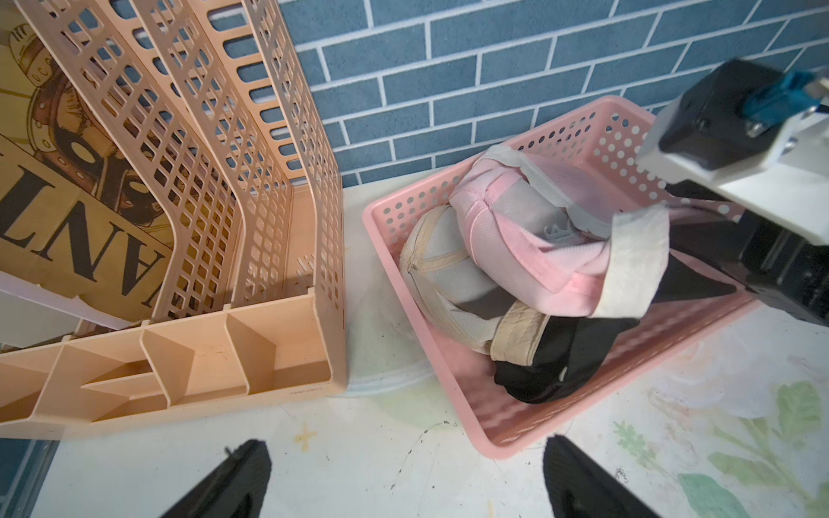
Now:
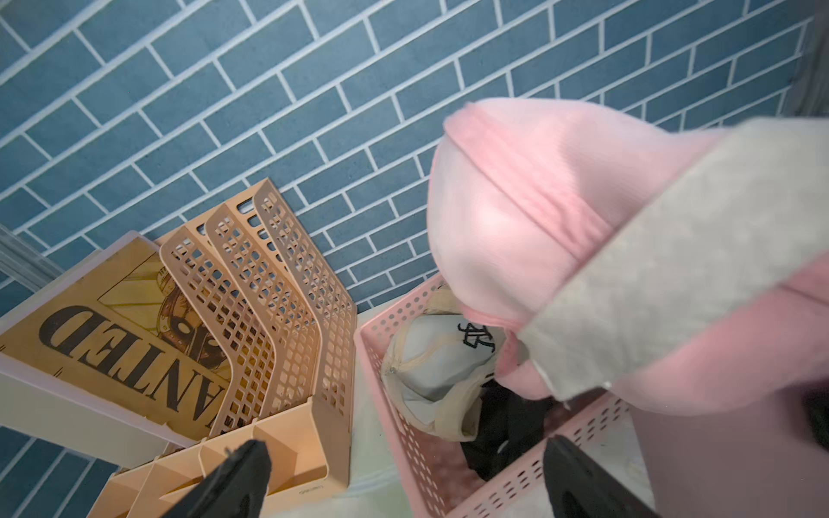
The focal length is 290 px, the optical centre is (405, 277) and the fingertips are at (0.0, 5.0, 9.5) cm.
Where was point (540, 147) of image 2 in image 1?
out of view
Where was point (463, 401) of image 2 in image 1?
[534, 323]
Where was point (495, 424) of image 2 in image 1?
[554, 347]
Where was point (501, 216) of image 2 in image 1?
out of view
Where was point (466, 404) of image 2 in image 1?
[537, 327]
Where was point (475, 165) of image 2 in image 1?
out of view
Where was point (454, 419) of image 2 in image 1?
[524, 343]
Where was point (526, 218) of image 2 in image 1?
out of view
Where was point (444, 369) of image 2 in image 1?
[479, 276]
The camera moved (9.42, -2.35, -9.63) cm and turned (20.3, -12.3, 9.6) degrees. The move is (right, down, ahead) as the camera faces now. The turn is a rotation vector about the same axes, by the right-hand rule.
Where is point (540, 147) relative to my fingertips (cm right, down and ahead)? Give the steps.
In image 1: out of view, so can't triangulate
Depth ≈ 9.9 cm
Right of the camera ≈ 4.6 cm
Down from the camera ≈ -4.2 cm
From the fingertips = (right, down, depth) − fingertips = (4.6, -4.2, 9.9) − (0.0, 5.0, 9.5) = (4.6, -9.2, 0.4) cm
Would the fingertips close on that exact spot? no
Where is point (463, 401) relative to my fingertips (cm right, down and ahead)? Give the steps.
In image 1: (534, 323)
Lens distortion: small
Corrected for the turn = (534, 323) rotated by (-20.3, 12.3, -9.6) degrees = (660, 420)
Disparity in x = 660 − 463 = 197 px
Pixels from centre = 660 − 405 = 255 px
Depth = (focal length × move right − pixels from centre × move ahead) / disparity = (290 × 9.42 − 255 × (-9.63)) / 197 = (2731.8 − (-2455.65)) / 197 = 5187.45 / 197 = 26.3 cm
Right of the camera ≈ 5.3 cm
Down from the camera ≈ 10.4 cm
From the fingertips = (right, down, depth) − fingertips = (5.3, 10.4, 26.3) − (0.0, 5.0, 9.5) = (5.3, 5.4, 16.8) cm
Would the fingertips close on that exact spot? no
